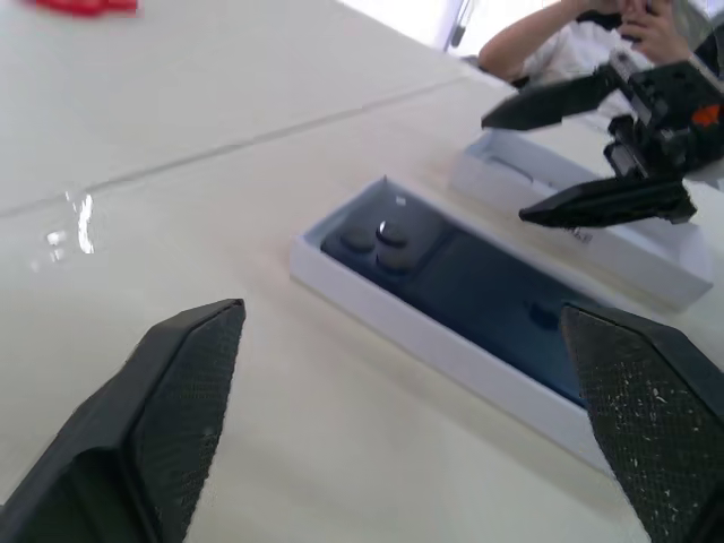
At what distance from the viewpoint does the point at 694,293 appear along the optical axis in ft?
0.953

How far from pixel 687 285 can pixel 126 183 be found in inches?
13.67

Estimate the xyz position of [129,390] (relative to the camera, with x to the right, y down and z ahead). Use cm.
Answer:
(-3.3, 1.6, 6.2)

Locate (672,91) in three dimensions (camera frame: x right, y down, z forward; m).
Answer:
(0.163, -0.096, 0.230)

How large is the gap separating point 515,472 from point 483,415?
25mm

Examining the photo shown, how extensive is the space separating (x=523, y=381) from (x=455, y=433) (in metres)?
0.034

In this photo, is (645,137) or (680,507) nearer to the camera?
(680,507)

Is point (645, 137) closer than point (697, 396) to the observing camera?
No

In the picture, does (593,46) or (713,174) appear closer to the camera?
(713,174)

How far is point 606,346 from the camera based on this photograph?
3.28 inches

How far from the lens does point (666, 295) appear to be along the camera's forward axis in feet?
0.979

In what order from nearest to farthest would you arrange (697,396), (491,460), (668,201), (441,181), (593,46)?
(697,396)
(491,460)
(668,201)
(441,181)
(593,46)

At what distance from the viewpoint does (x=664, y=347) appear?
7.1 centimetres

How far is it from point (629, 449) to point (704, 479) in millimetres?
15

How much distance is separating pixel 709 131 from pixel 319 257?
206 millimetres

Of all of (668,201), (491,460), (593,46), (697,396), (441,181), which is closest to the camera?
(697,396)

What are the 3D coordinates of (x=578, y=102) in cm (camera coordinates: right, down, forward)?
(13.4, -10.7, 27.4)

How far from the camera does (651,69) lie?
0.244 metres

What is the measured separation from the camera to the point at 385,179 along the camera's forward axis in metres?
0.257

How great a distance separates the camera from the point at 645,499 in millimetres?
71

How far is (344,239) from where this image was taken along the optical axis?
20.2 centimetres

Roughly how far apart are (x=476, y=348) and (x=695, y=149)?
163 mm

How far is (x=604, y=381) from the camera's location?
0.084 metres
